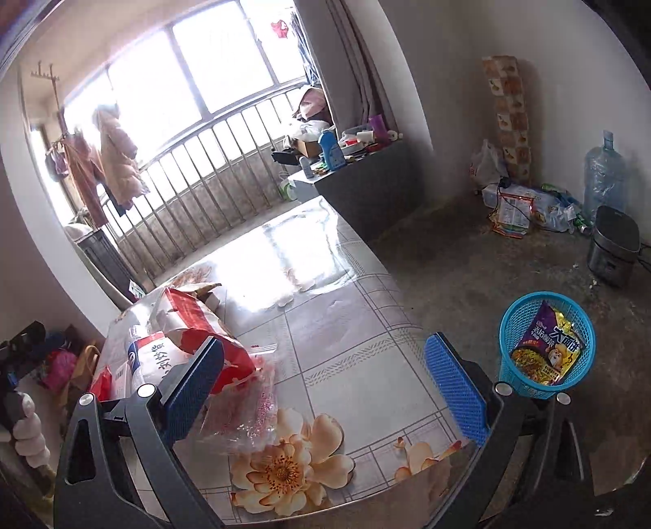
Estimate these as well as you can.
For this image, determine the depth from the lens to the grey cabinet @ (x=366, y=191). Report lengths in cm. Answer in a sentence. Seen from the camera, the grey cabinet @ (x=366, y=191) lies at a depth of 117.1 centimeters.
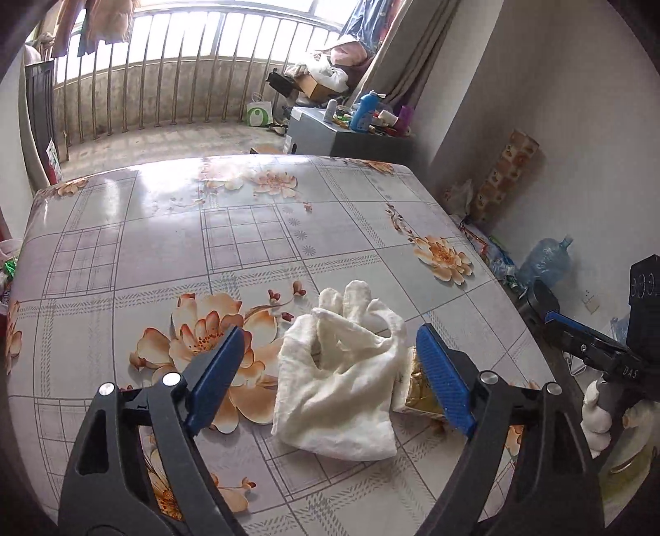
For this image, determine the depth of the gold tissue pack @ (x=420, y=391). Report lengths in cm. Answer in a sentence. Seen from the camera, the gold tissue pack @ (x=420, y=391) lies at a depth of 16.6 centimeters.
